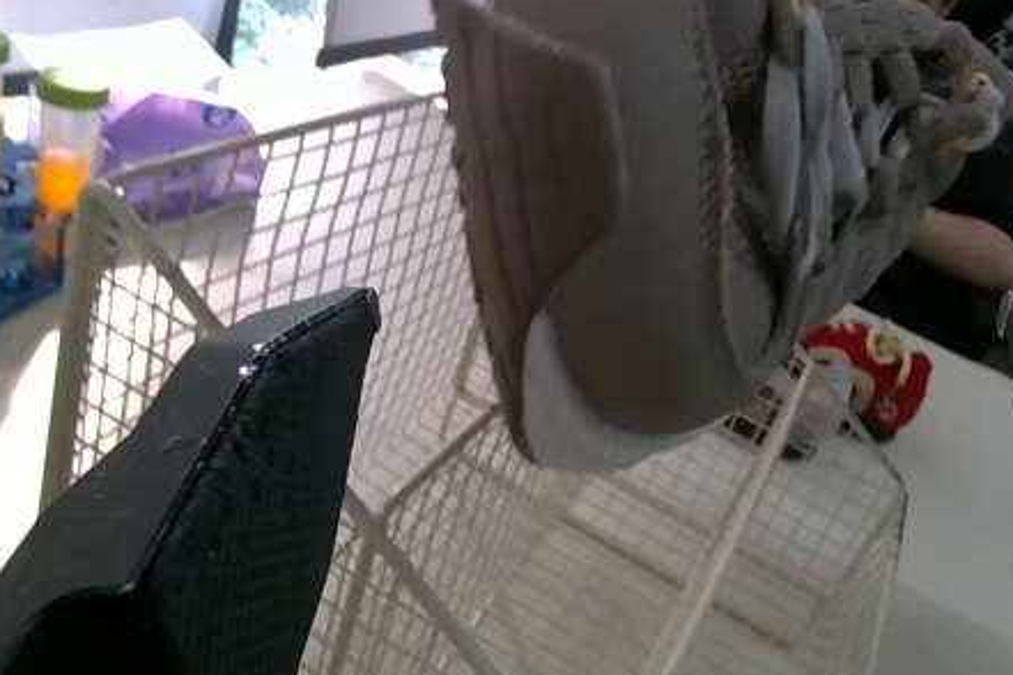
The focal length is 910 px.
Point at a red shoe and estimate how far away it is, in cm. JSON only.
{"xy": [887, 375], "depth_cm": 64.2}
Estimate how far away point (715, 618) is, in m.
0.457
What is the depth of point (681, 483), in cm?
52.8
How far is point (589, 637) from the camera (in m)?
0.422
